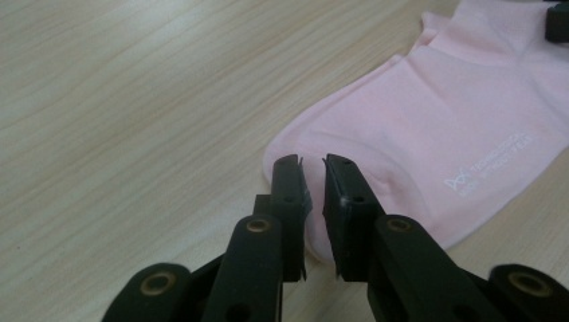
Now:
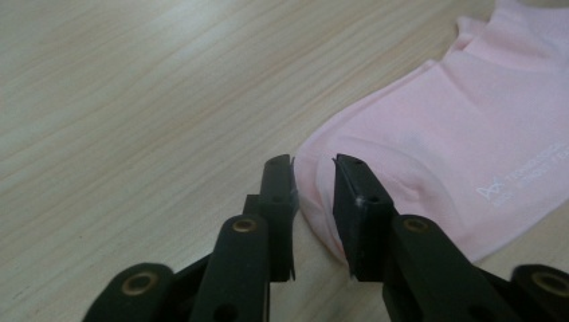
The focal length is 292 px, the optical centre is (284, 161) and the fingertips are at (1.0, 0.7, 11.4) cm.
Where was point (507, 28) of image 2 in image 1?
[469, 24]
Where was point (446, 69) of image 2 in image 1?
[412, 63]
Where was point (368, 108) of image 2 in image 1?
[338, 103]
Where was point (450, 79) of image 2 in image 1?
[416, 74]
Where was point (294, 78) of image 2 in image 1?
[252, 76]
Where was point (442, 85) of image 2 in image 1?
[409, 79]
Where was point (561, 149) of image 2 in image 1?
[520, 139]
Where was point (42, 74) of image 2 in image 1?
out of view
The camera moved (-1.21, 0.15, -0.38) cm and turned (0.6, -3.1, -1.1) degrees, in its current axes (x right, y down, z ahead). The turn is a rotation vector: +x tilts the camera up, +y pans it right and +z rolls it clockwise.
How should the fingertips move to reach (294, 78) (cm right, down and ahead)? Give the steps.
Match in image 1: (252, 76)
Lens distortion: small
With the camera's turn undone = (252, 76) rotated by (-0.6, 3.1, 1.1) degrees = (270, 79)
Disparity in x = 270 - 294 = -24 px
Pixels from centre = 270 - 284 = -14 px
Depth = (focal length * move right - pixels from centre * move ahead) / disparity = (292 * (-1.21) - (-14) * (-0.38)) / (-24) = (-353.32 - 5.32) / (-24) = -358.64 / (-24) = 14.9 cm
Right of the camera = (x - centre x) * depth / focal length = (294 - 284) * 14.9 / 292 = 0.5 cm
Down from the camera = (y - centre y) * depth / focal length = (78 - 161) * 14.9 / 292 = -4.2 cm
Offset = (right, down, depth) - fingertips = (0.5, -4.2, 14.9) - (1.0, 0.7, 11.4) = (-0.5, -4.9, 3.5) cm
Between the fingers? no
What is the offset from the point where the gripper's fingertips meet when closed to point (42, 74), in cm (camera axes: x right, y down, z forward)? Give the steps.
Match in image 1: out of view, so can't triangulate
Depth ≈ 16.0 cm
Right of the camera = (x - centre x) * depth / focal length = (42 - 284) * 16.0 / 292 = -13.3 cm
Down from the camera = (y - centre y) * depth / focal length = (74 - 161) * 16.0 / 292 = -4.8 cm
Offset = (right, down, depth) - fingertips = (-13.3, -4.8, 16.0) - (1.0, 0.7, 11.4) = (-14.3, -5.5, 4.6) cm
Between the fingers? no
